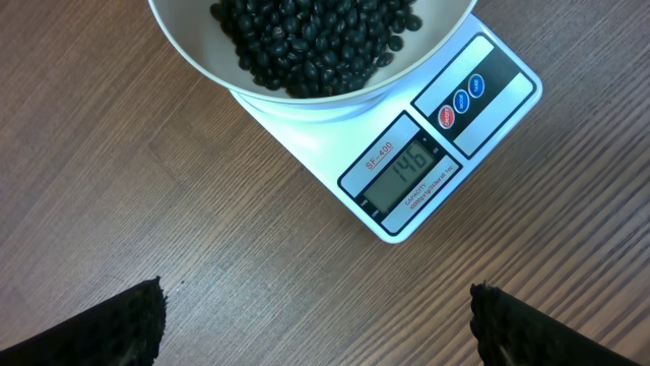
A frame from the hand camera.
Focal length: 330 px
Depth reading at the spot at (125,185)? 26.3 cm
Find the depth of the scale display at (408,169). 22.3 cm
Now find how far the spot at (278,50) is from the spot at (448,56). 11.3 cm
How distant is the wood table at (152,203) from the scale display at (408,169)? 19.8 cm
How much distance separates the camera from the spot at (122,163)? 26.4 cm
